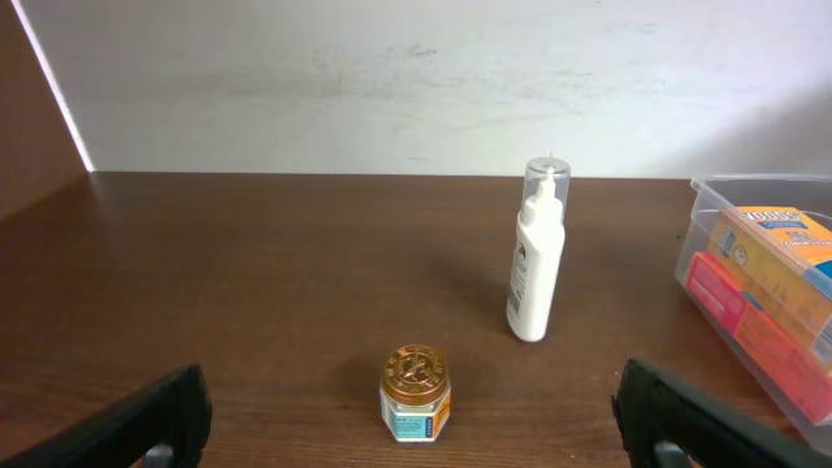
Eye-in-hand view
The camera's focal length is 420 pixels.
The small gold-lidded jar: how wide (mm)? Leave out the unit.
42
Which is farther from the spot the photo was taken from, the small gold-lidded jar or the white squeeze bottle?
white squeeze bottle
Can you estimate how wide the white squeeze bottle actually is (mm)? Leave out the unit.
33
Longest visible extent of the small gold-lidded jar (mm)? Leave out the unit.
60
